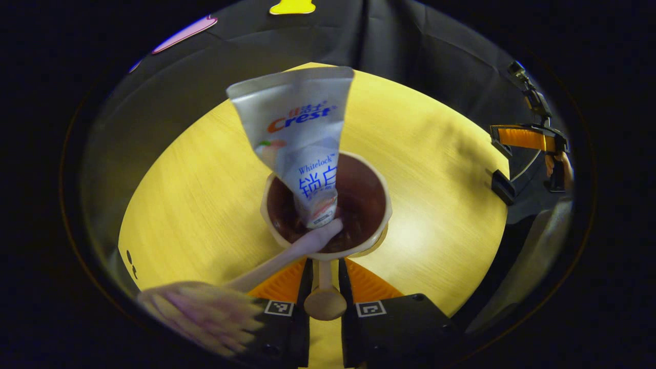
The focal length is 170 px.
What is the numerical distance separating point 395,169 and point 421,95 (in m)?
0.32

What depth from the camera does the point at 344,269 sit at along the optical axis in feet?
0.38

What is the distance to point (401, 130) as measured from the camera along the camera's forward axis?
0.26 m

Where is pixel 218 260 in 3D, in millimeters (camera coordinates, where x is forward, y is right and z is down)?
(174, -155, 115)

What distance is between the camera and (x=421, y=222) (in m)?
0.19

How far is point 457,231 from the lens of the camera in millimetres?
180

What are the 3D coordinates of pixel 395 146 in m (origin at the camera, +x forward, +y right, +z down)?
(0.242, 0.110, -0.078)

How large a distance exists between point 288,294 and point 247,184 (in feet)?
0.62

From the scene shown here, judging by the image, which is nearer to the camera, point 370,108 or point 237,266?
point 237,266

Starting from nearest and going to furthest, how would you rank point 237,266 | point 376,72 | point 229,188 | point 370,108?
point 237,266
point 229,188
point 370,108
point 376,72

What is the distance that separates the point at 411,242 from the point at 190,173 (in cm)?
39.6

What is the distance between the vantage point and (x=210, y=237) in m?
0.19

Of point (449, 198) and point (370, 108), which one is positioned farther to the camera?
point (370, 108)

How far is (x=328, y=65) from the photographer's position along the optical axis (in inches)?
15.46

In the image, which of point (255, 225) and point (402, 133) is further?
point (402, 133)

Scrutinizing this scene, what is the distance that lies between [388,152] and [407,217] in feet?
0.38

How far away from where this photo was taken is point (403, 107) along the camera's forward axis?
29.1 cm

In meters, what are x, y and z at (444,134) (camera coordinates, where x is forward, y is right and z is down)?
(0.260, 0.244, -0.130)

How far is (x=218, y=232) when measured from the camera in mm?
192

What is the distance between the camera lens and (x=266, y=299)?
0.07 meters

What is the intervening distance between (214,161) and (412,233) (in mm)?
343

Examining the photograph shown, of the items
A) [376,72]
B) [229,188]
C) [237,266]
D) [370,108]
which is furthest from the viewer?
[376,72]
